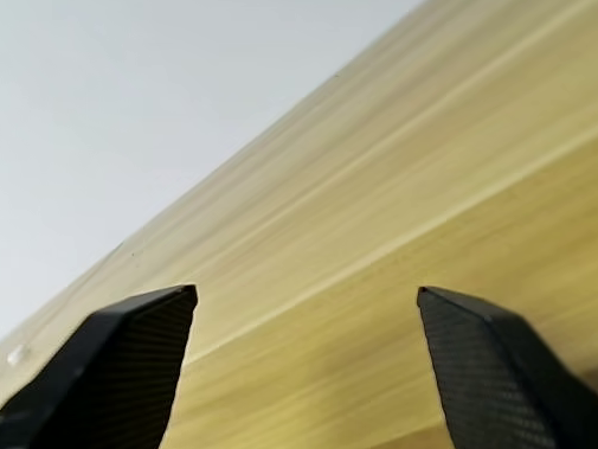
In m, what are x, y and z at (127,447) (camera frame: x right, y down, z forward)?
(-0.032, 0.042, 0.064)

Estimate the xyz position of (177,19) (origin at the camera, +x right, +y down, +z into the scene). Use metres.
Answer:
(-0.156, -0.260, 0.483)

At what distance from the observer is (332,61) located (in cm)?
50.7

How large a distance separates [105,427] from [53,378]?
0.013 m

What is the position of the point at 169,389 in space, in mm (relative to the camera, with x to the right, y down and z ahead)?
(-31, 40, 84)

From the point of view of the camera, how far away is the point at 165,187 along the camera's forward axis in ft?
1.931

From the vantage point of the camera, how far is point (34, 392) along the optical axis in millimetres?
53

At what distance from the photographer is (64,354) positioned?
0.059 metres

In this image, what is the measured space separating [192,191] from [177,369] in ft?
1.666

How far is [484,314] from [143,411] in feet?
0.232

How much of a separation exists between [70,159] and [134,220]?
127 mm

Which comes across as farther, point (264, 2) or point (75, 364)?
point (264, 2)

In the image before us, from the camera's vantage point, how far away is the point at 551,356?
5.9 cm

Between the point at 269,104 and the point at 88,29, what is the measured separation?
0.246 m

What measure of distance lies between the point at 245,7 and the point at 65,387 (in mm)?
521

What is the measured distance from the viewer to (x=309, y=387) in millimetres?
138

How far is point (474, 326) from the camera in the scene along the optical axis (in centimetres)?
6.8

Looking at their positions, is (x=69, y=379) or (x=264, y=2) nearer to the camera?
(x=69, y=379)

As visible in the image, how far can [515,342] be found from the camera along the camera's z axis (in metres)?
0.061

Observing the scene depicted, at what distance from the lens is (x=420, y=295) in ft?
0.311
